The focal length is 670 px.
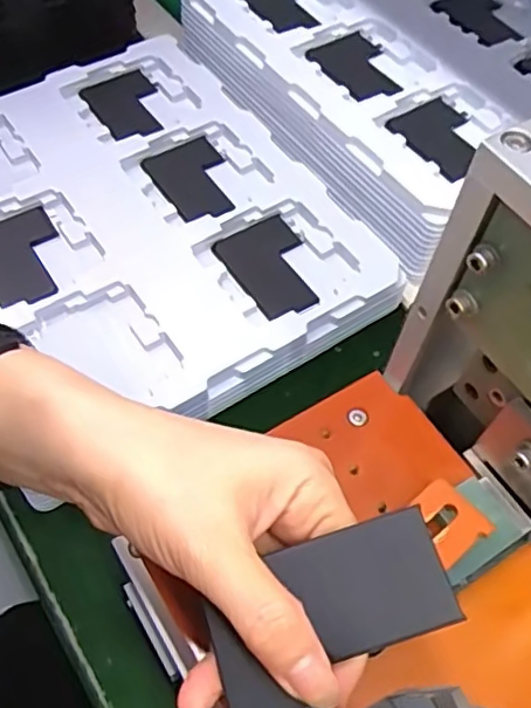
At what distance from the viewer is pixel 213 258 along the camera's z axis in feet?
1.506

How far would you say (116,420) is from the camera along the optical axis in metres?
0.224

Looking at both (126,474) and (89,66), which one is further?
(89,66)

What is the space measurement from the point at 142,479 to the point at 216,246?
27.5 cm

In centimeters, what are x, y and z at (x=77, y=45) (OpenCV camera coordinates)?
(-16.1, -26.4, 57.3)

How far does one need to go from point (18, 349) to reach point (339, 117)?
0.320 metres

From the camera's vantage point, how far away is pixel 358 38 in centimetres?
55.2

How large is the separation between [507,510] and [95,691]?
0.730 ft

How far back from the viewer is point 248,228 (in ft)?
1.550

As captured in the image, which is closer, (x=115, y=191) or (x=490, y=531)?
(x=490, y=531)

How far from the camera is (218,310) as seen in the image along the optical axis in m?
0.429

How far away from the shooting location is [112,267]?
434mm

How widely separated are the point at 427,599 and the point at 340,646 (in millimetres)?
31

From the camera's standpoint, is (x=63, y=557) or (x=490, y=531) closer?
(x=490, y=531)

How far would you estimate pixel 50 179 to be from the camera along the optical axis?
0.476 m

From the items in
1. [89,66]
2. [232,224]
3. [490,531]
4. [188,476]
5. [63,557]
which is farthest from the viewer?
[89,66]

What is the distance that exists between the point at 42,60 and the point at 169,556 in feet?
1.629

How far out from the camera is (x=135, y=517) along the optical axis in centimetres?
20.9

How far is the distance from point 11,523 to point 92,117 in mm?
309

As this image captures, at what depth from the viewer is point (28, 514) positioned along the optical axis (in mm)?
381

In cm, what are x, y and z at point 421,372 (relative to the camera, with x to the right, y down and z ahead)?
(7.0, 0.9, 30.4)

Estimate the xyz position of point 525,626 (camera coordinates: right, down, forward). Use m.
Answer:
(0.099, 0.104, 0.257)

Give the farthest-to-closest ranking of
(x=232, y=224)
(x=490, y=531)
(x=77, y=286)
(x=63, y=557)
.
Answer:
(x=232, y=224) → (x=77, y=286) → (x=63, y=557) → (x=490, y=531)
